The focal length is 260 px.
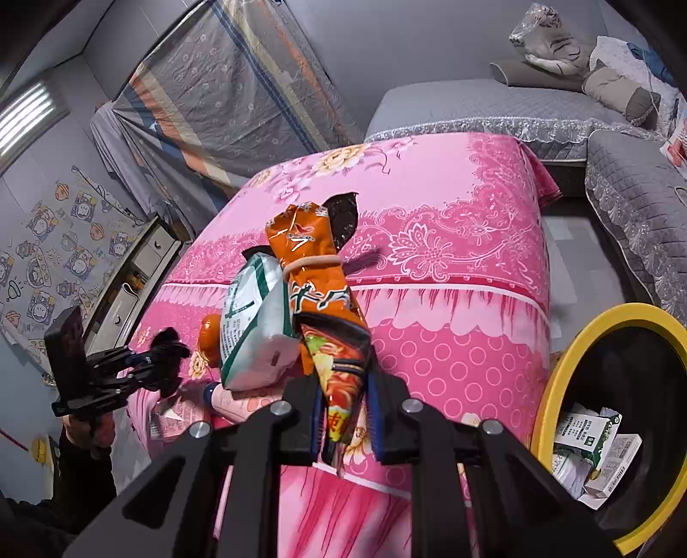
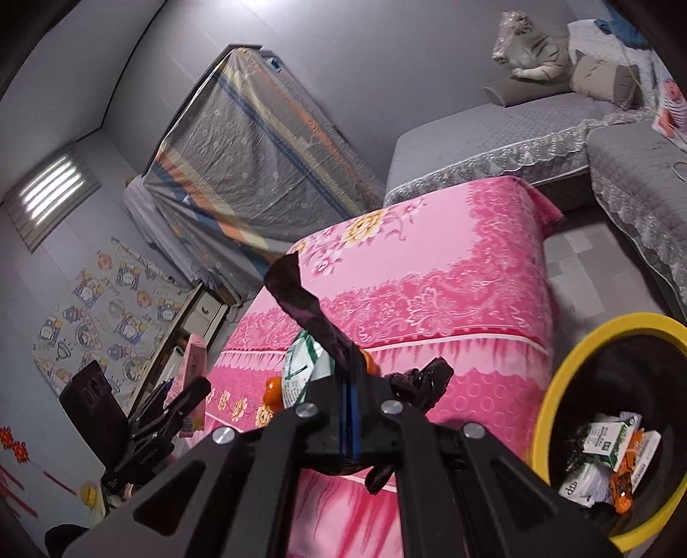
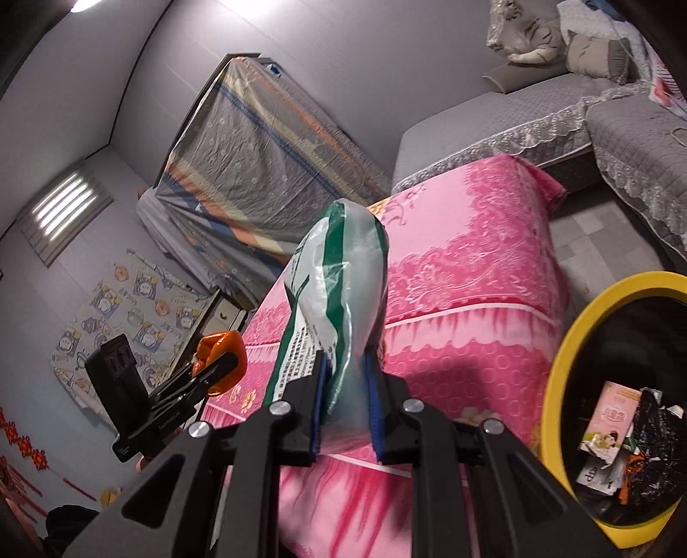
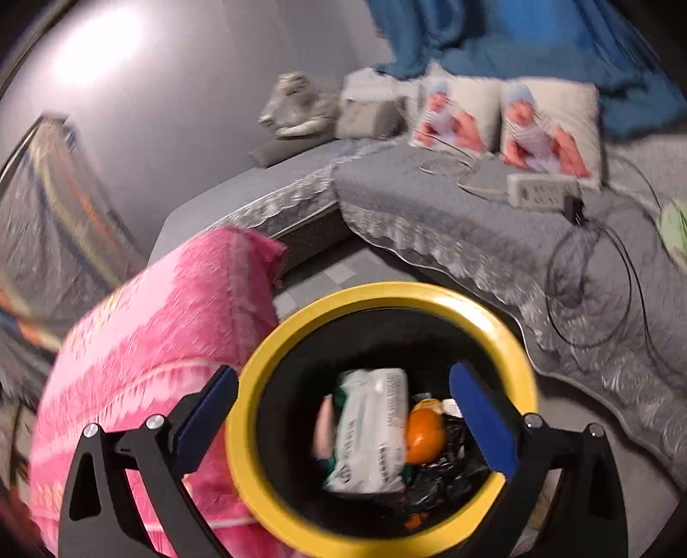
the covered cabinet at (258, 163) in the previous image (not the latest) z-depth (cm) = 153.2
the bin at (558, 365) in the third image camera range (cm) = 18.6
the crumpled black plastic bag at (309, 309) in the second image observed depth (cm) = 9.8
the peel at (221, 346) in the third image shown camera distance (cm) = 24.2
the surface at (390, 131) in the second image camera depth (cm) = 167.3
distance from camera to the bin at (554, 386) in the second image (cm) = 20.4
